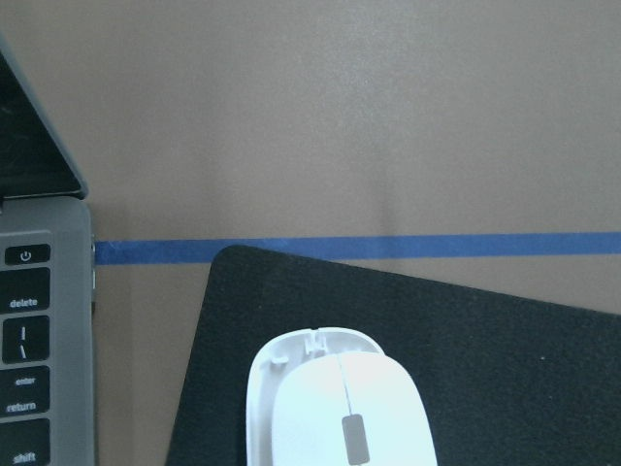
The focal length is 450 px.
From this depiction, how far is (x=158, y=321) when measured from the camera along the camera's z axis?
0.18m

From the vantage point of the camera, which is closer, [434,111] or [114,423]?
[114,423]

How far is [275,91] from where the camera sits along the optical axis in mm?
209

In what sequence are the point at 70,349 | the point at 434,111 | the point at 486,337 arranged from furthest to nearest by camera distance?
the point at 434,111 > the point at 486,337 > the point at 70,349

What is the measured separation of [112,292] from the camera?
0.18 metres

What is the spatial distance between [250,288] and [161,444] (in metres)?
0.07

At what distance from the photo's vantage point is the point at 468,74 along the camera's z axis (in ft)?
0.72

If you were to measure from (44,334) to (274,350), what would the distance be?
0.09 m

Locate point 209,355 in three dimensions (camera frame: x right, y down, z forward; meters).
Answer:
(-0.041, 0.049, 0.182)

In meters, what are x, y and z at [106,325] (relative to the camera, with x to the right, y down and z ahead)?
(-0.082, 0.037, 0.182)

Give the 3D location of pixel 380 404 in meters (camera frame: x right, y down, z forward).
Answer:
(0.023, 0.056, 0.149)

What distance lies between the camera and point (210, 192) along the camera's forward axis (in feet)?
0.65

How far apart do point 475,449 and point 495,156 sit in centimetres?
12.9

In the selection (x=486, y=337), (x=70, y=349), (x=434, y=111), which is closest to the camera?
(x=70, y=349)

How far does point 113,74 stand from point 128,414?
0.15 meters

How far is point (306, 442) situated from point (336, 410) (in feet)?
0.04

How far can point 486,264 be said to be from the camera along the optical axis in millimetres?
200

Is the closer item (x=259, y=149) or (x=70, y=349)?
(x=70, y=349)

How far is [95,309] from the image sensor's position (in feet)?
0.60

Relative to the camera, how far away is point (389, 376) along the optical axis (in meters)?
0.15

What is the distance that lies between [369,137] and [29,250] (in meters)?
0.15

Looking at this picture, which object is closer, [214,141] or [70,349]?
[70,349]

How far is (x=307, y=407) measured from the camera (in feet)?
0.48
